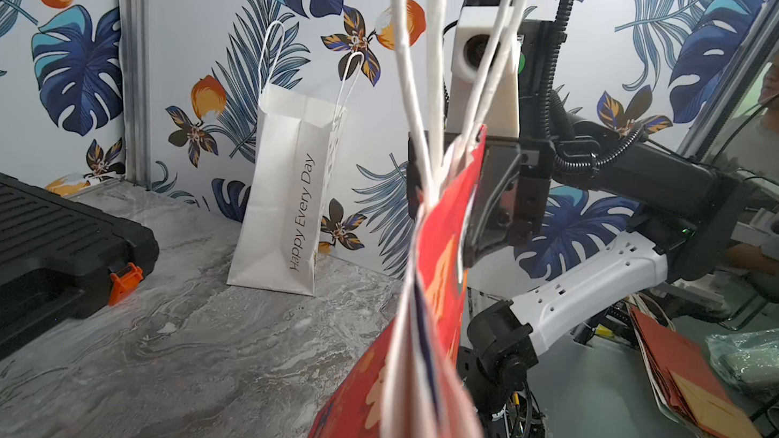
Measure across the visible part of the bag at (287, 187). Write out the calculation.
Physical size ~ 33.6 cm
Opposite edges: (269, 289), (304, 95)
Size in pixels = sqrt((304 - 269)**2 + (289 - 95)**2) = 197 px
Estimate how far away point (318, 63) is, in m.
0.67
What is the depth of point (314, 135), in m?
0.53
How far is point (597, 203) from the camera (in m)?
0.70
